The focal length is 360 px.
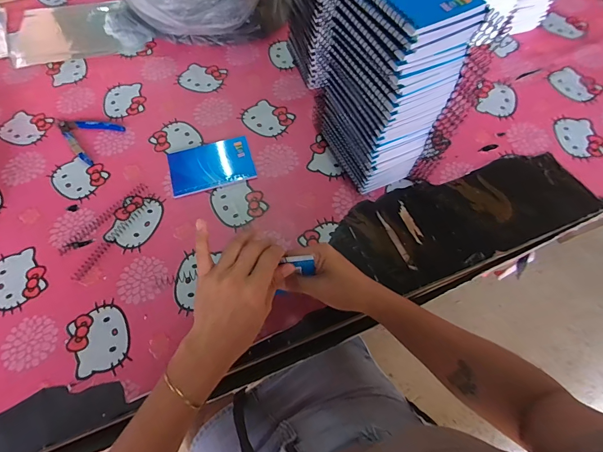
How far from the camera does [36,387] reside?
0.429 metres

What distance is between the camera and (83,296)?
18.65 inches

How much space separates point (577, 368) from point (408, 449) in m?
1.489

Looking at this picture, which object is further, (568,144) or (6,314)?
(568,144)

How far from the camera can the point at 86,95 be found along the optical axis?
2.027ft

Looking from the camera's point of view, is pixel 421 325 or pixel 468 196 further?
pixel 468 196

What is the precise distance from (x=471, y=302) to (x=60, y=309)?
1379mm

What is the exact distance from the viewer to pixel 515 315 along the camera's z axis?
1484 mm

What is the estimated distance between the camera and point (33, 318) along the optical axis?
1.518 ft

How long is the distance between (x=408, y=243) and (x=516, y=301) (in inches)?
47.37

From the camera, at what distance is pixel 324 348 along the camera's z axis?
49.1 centimetres

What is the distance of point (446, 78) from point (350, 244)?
245mm

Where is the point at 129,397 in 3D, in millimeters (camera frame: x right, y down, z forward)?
(-203, 198, 431)

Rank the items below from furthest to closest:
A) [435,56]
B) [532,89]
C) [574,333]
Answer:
[574,333]
[532,89]
[435,56]

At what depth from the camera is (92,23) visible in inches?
29.68

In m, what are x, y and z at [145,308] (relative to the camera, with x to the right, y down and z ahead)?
(-0.206, 0.106, 0.473)

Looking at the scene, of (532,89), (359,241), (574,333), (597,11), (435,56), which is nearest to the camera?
(435,56)

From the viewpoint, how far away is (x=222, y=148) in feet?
1.867

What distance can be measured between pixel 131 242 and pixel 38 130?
0.962ft

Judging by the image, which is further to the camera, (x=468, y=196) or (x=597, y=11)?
(x=597, y=11)

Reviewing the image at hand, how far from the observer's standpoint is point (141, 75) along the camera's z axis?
641 millimetres

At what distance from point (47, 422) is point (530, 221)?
2.237ft

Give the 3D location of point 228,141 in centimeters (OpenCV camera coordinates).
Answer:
(-12.3, -14.1, 57.9)
